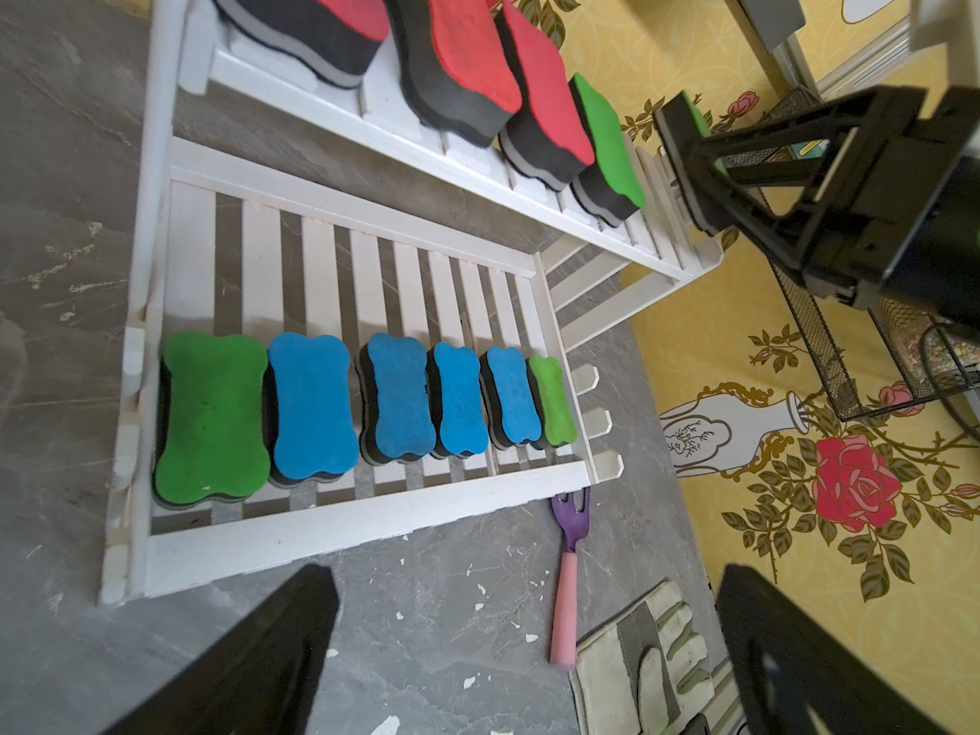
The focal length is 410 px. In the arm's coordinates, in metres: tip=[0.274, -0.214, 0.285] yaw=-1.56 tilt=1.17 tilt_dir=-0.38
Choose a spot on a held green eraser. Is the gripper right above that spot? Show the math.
Held green eraser: pixel (688, 113)
Going straight down, the gripper lands at: (240, 613)
Offset right in the picture ≈ 0.075 m
Offset up in the picture ≈ 0.210 m
Picture right, in the arm's axes = (cos(yaw), sin(yaw)) = (cos(-1.56), sin(-1.56)) = (0.011, -1.000)
Picture up, in the arm's axes = (-sin(yaw), cos(yaw)) = (1.000, 0.011)
Move = offset right × picture right + offset up × picture up = 0.075 × (0.011, -1.000) + 0.210 × (1.000, 0.011) = (0.211, -0.073) m
Goal = tip + move = (0.274, -0.214) + (0.211, -0.073) = (0.485, -0.287) m
Distance to move = √(0.211² + (-0.073)²) = 0.223 m
Lined up (within 0.02 m)? 0.223 ≥ 0.02, so no
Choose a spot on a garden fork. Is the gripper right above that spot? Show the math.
Garden fork: pixel (564, 606)
Going straight down, the gripper lands at: (240, 613)
Offset right in the picture ≈ 0.297 m
Offset up in the picture ≈ 0.011 m
Picture right, in the arm's axes = (cos(yaw), sin(yaw)) = (cos(-1.56), sin(-1.56)) = (0.011, -1.000)
Picture up, in the arm's axes = (-sin(yaw), cos(yaw)) = (1.000, 0.011)
Move = offset right × picture right + offset up × picture up = 0.297 × (0.011, -1.000) + 0.011 × (1.000, 0.011) = (0.014, -0.297) m
Goal = tip + move = (0.274, -0.214) + (0.014, -0.297) = (0.288, -0.511) m
Distance to move = √(0.014² + (-0.297)²) = 0.297 m
Lined up (within 0.02 m)? 0.297 ≥ 0.02, so no
